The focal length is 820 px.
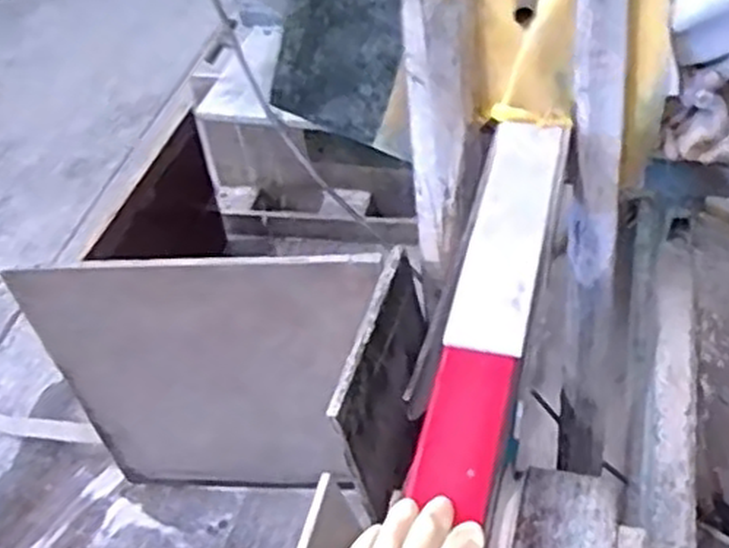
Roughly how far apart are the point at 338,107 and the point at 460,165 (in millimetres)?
171

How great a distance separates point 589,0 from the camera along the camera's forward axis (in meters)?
0.929

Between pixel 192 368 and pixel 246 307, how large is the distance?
0.165 m

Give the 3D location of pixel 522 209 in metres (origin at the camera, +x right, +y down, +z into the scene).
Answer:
(0.172, -0.070, 0.884)

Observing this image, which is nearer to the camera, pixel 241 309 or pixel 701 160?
pixel 701 160

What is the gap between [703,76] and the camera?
96.5cm

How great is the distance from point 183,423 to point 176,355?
0.176 meters

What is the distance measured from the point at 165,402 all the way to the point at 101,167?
3.321 ft

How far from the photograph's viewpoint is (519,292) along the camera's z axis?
0.800 metres

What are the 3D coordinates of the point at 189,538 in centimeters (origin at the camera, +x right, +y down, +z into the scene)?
(-30.6, 46.2, 142.2)

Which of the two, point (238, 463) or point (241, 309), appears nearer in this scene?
point (241, 309)

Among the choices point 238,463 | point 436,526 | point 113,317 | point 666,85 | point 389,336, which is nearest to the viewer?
point 436,526

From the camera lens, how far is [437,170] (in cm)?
103.3

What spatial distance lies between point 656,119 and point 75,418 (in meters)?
1.201

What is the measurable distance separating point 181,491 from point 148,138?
104.2cm

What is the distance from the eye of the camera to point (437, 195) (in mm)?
1037

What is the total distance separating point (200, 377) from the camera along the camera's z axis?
50.16 inches

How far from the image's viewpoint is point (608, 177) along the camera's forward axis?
3.266ft

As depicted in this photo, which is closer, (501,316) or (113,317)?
(501,316)

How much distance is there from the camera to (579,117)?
0.979 metres

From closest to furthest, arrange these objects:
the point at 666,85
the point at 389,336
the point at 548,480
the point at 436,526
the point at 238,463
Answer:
the point at 436,526
the point at 548,480
the point at 666,85
the point at 389,336
the point at 238,463

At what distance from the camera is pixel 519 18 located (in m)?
0.956

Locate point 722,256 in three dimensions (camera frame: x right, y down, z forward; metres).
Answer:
(0.844, -0.041, 1.897)
